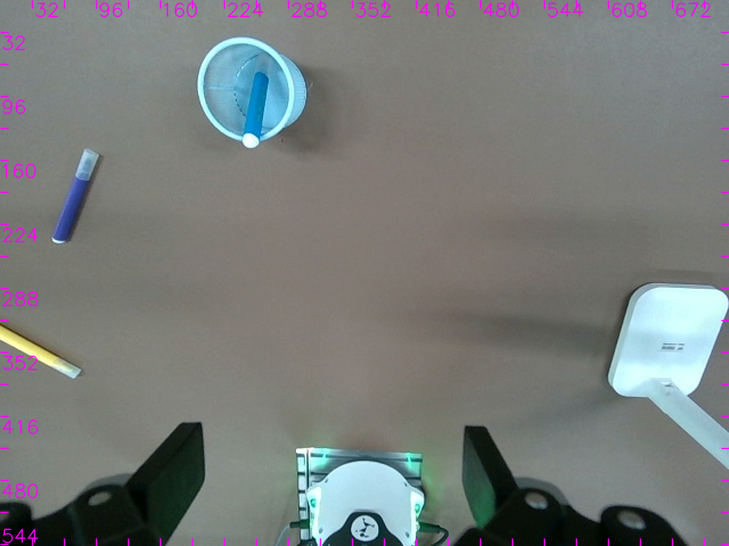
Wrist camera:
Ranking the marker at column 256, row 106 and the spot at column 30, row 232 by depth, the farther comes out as the spot at column 30, row 232.
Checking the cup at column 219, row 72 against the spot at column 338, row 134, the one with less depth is the cup at column 219, row 72.
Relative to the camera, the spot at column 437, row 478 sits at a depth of 70.3 cm.
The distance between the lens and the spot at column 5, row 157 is 53.1 cm.
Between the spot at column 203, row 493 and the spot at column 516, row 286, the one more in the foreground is the spot at column 516, row 286.
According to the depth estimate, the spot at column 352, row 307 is 59.3 cm from the camera.
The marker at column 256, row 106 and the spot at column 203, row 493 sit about 63.5 cm from each other.
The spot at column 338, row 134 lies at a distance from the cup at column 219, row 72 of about 14.3 cm.
